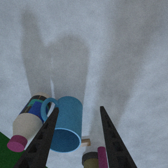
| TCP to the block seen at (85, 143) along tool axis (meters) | 0.138 |
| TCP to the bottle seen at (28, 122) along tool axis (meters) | 0.049 |
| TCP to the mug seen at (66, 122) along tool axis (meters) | 0.056 |
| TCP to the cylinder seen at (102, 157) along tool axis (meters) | 0.112 |
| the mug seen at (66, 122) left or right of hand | left |
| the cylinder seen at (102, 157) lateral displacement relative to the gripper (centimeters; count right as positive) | 6.7 |
